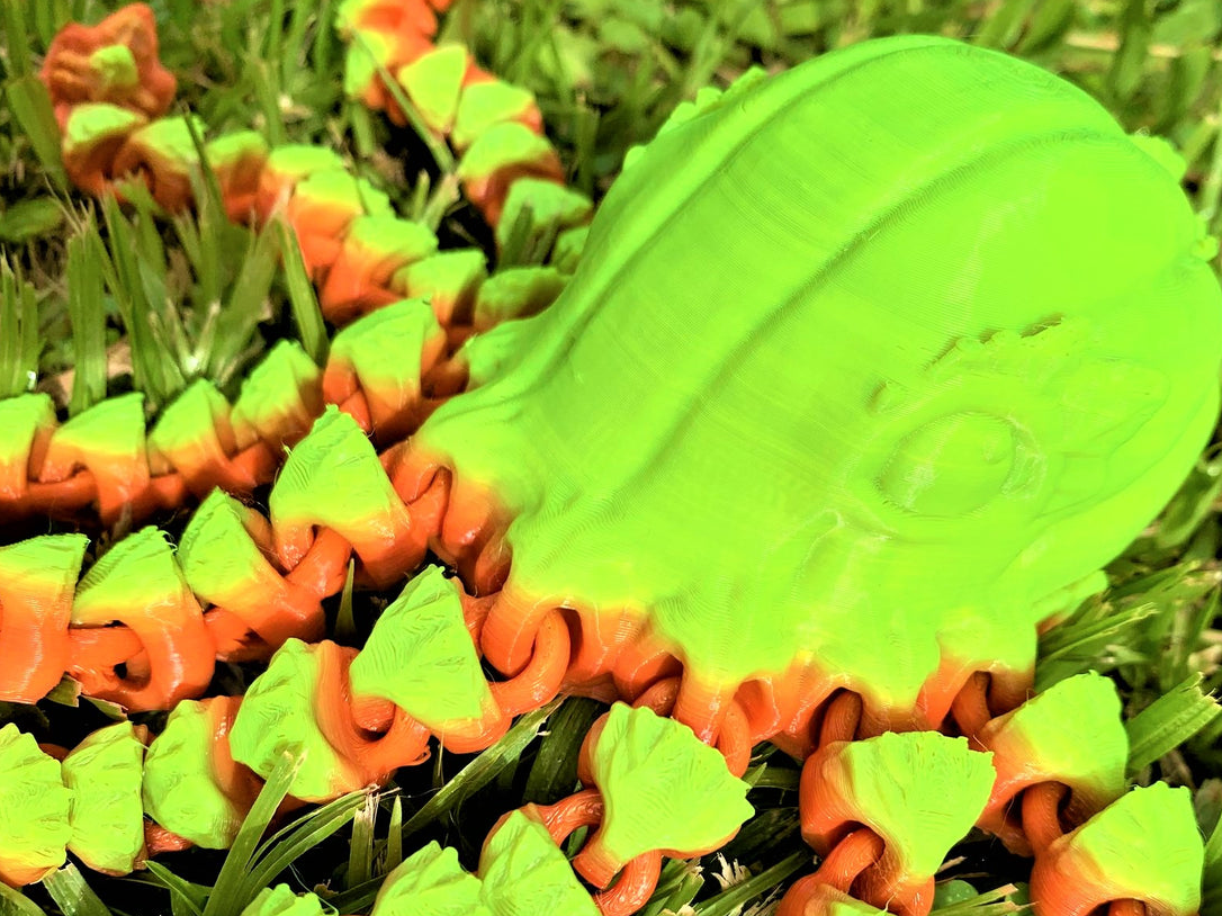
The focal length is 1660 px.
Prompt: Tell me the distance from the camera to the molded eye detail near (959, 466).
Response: 14.9 centimeters

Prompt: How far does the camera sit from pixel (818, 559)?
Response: 15.6 centimeters

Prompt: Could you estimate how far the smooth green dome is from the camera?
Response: 14.8 centimeters

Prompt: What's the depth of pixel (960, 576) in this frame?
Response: 15.9 centimeters

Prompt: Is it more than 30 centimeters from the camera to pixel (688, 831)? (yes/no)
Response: No

